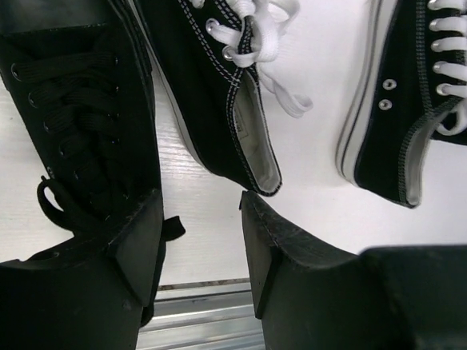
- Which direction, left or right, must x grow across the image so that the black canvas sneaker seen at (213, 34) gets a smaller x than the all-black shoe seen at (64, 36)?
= left
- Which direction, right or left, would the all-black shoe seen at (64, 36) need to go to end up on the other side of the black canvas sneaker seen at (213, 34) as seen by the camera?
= right
